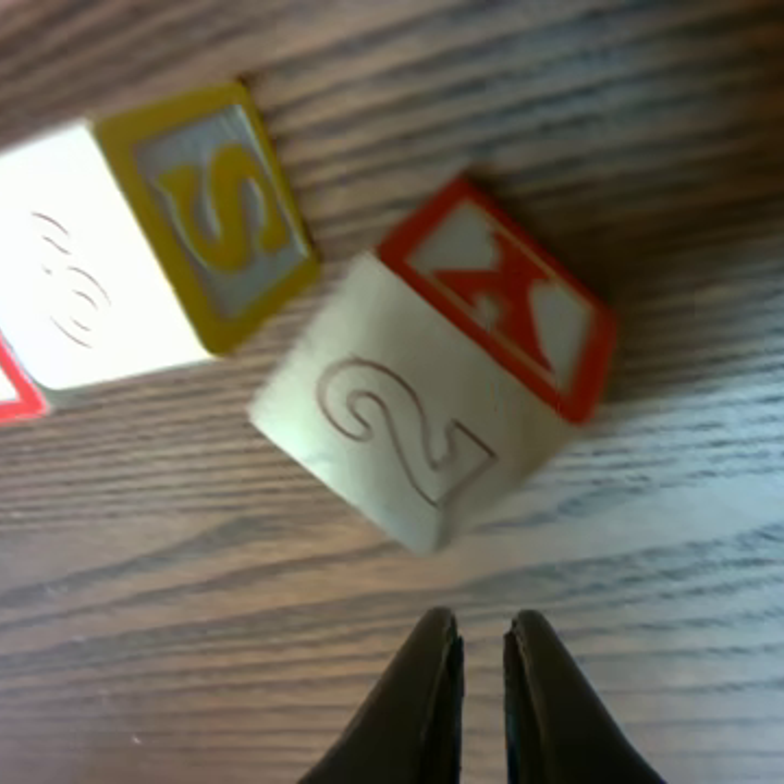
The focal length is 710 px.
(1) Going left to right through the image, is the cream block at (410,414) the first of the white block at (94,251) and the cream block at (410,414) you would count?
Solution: no
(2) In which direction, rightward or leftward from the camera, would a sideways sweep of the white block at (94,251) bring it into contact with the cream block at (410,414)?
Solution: rightward
